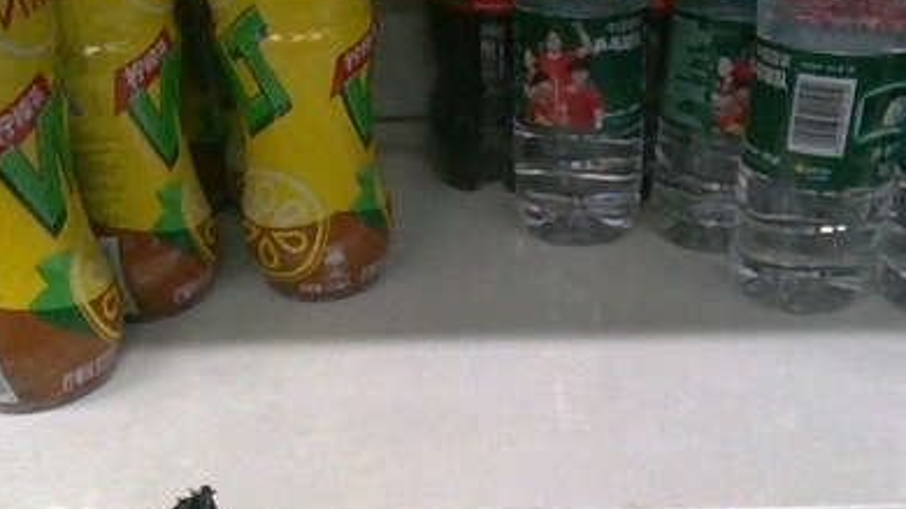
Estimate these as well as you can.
The green wrap label located at <825, 128>: how wide?
(A) 29 millimeters (B) 8 millimeters (C) 58 millimeters (D) 15 millimeters
C
What distance is the green wrap label located at <825, 128> from the camera at?
(A) 704 millimeters (B) 366 millimeters
B
